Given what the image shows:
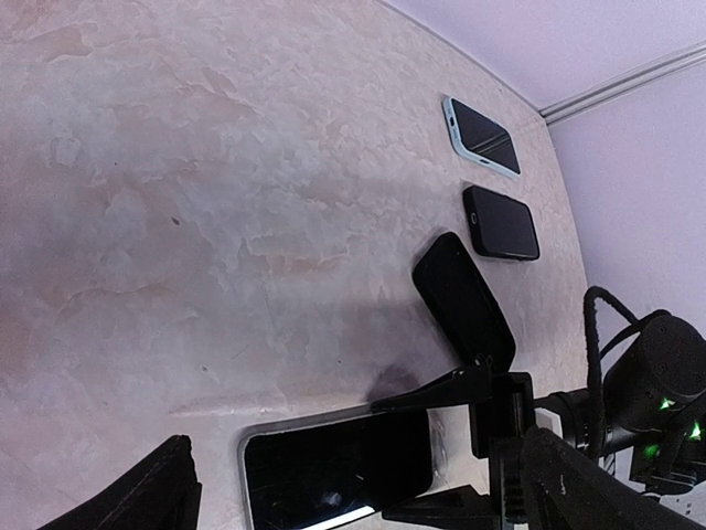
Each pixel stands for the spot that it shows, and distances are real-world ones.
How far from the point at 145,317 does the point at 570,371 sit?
0.553 meters

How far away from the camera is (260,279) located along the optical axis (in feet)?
0.740

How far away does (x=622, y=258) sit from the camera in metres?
0.638

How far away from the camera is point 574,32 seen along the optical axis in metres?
0.484

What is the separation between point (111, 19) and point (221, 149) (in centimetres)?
12.6

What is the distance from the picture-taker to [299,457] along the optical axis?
209 mm

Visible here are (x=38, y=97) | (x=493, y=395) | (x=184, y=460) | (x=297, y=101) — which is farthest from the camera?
(x=297, y=101)

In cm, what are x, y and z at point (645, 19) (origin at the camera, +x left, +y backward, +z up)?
(-48.3, -42.4, 40.8)

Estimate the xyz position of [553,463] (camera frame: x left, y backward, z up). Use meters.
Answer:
(-0.048, -0.078, -0.048)

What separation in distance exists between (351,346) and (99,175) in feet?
0.617

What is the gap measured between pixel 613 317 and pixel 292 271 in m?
0.670

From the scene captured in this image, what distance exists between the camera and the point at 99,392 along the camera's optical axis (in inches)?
6.02

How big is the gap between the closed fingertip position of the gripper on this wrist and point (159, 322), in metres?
0.135

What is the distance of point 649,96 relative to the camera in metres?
0.578

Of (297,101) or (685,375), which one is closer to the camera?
(685,375)

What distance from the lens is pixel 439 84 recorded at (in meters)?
0.426

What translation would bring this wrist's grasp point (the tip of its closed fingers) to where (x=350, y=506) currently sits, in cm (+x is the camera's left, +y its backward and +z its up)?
(0.4, -12.7, -10.6)

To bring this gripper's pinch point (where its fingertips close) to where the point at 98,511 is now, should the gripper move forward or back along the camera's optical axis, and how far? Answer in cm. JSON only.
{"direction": "back", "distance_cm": 4.1}

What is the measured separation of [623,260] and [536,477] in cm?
73.3

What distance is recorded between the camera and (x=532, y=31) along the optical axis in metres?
0.489

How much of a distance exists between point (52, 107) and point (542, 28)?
62.6 centimetres

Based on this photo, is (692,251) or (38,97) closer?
(38,97)

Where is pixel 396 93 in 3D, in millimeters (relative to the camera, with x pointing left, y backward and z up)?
(-42, -362, 172)

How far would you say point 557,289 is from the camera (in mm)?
521

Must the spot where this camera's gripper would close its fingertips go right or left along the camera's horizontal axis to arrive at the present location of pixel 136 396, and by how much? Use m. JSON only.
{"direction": "left", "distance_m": 0.109}

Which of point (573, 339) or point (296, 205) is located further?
point (573, 339)

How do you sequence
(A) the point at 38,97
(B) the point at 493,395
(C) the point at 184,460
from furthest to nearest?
1. (B) the point at 493,395
2. (A) the point at 38,97
3. (C) the point at 184,460
